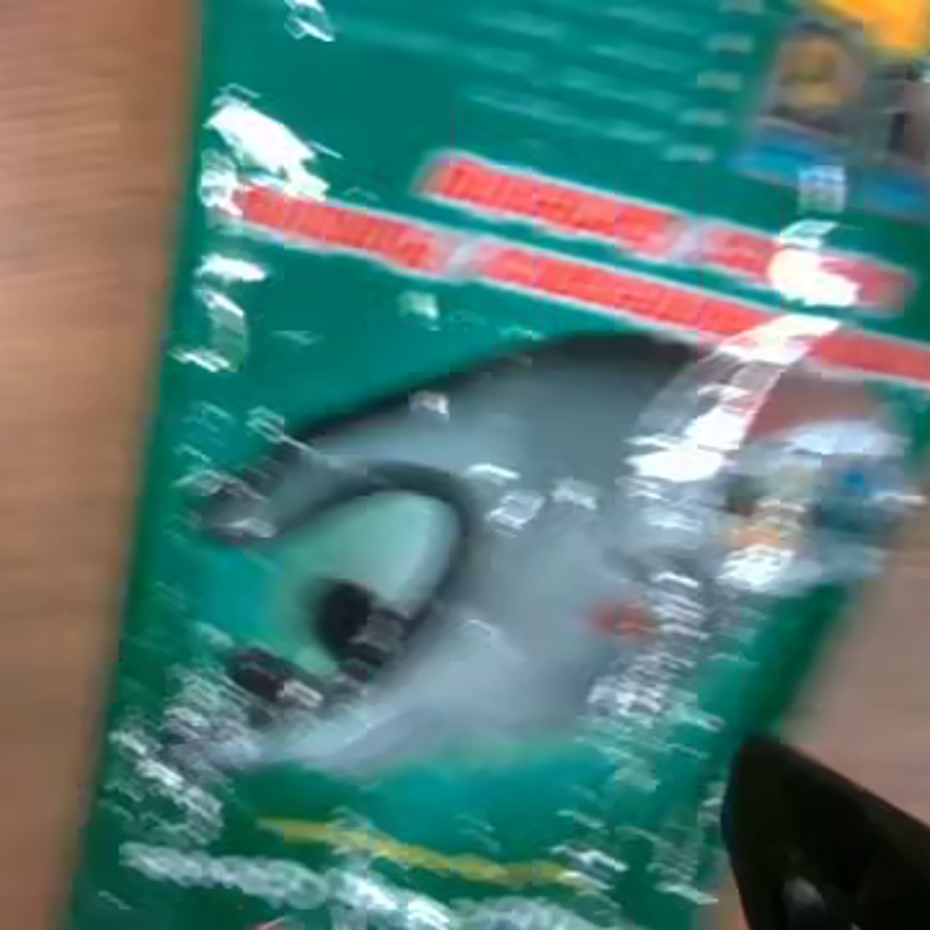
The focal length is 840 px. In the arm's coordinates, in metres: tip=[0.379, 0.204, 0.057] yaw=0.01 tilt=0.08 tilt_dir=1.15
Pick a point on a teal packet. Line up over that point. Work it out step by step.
Teal packet: at (621, 249)
Where the gripper would land: (348, 526)
Gap right in the image ≈ 0.046 m
Gap up in the image ≈ 0.051 m
Image right, in the arm's axes = (cos(yaw), sin(yaw)) = (cos(0.01), sin(0.01)) = (1.000, 0.010)
Image up, in the arm's axes = (-sin(yaw), cos(yaw)) = (-0.010, 1.000)
Move = gap right · image right + gap up · image up = 0.046 · (1.000, 0.010) + 0.051 · (-0.010, 1.000) = (0.045, 0.051) m
Target = tip + move = (0.379, 0.204) + (0.045, 0.051) = (0.424, 0.255) m
Length of the move = √(0.045² + 0.051²) = 0.068 m
Lined up before the move (within 0.02 m)? 0.068 ≥ 0.02, so no
